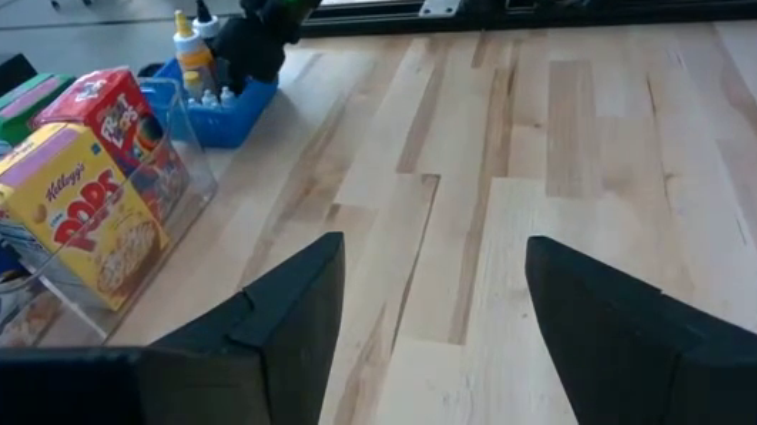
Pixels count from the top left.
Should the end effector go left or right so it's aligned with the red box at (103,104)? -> Left
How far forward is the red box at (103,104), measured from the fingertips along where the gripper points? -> 0.252 meters
